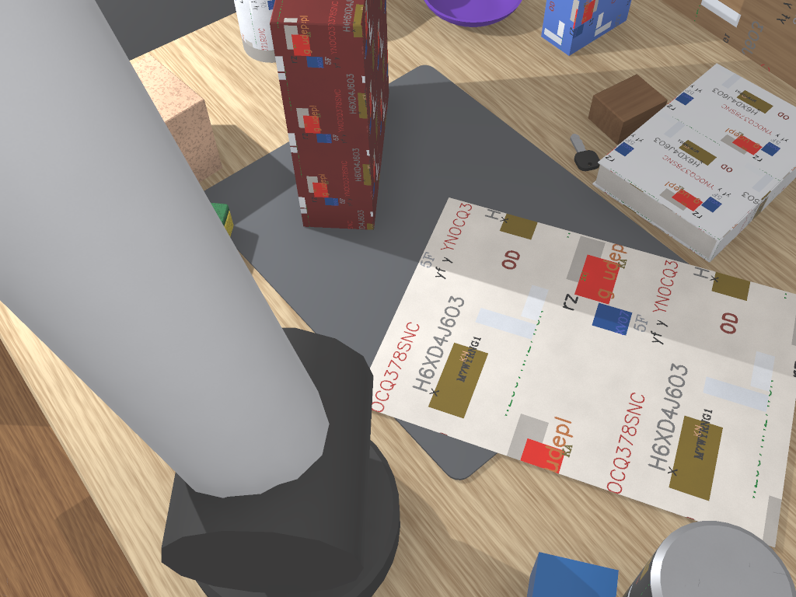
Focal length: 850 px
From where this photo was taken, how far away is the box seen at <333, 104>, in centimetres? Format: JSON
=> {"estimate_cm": 59.7}
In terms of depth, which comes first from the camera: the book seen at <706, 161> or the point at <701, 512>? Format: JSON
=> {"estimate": "point at <701, 512>"}
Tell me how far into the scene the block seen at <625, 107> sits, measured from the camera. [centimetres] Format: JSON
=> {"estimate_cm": 74.9}
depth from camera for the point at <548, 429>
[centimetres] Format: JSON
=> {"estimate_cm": 60.5}
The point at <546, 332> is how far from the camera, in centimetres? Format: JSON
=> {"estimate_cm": 65.1}
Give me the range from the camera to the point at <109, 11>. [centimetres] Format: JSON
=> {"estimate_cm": 87.9}
